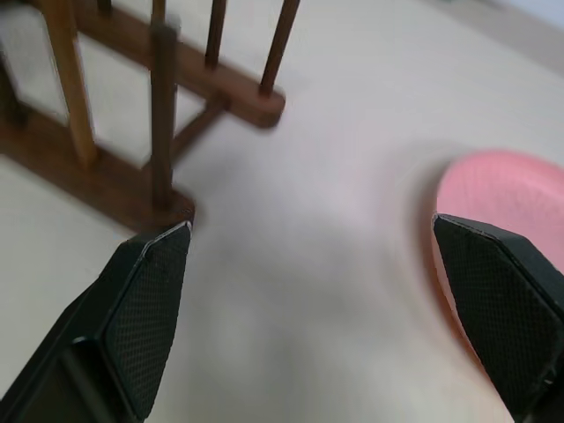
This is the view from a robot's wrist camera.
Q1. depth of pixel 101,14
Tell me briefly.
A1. Pixel 101,14 appears at a camera distance of 22.6 centimeters.

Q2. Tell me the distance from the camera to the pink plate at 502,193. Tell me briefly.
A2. The pink plate at 502,193 sits 25.6 centimeters from the camera.

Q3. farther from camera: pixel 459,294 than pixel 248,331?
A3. no

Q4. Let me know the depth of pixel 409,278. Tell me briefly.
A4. By my estimate, pixel 409,278 is 19.3 centimeters from the camera.

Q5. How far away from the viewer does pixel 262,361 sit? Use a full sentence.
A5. Seen from the camera, pixel 262,361 lies at a depth of 14.5 centimeters.

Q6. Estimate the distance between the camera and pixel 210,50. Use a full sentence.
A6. From the viewpoint of this photo, pixel 210,50 is 21.8 centimeters away.

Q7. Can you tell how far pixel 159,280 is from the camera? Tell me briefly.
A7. Measured from the camera, pixel 159,280 is 7.8 centimeters away.

